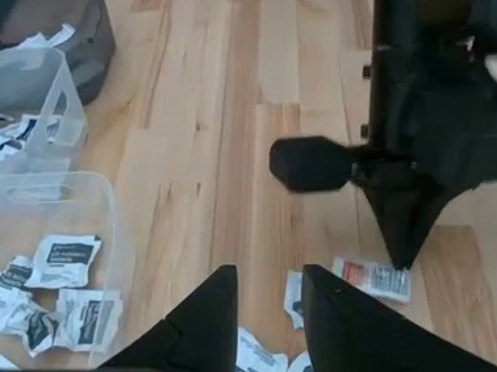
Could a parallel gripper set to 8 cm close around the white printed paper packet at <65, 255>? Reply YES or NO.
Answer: YES
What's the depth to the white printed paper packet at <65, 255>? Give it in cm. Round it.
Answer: Around 36 cm.
